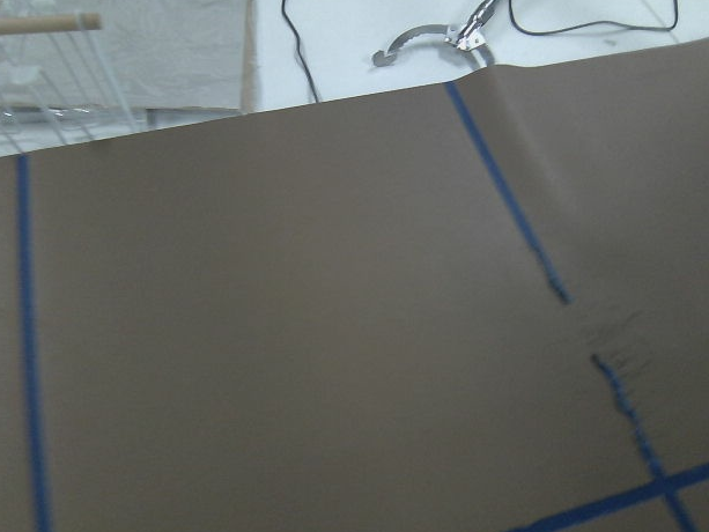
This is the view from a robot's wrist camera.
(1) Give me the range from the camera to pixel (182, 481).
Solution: Approximately 35.7 cm.
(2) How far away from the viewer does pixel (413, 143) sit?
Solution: Approximately 49.8 cm.
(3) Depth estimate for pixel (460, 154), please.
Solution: Approximately 49.4 cm.
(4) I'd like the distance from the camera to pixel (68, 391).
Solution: Approximately 38.2 cm.
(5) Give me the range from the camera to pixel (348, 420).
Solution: Approximately 37.9 cm.
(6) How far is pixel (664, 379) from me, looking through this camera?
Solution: Approximately 40.0 cm.
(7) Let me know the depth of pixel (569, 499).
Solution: Approximately 35.9 cm.
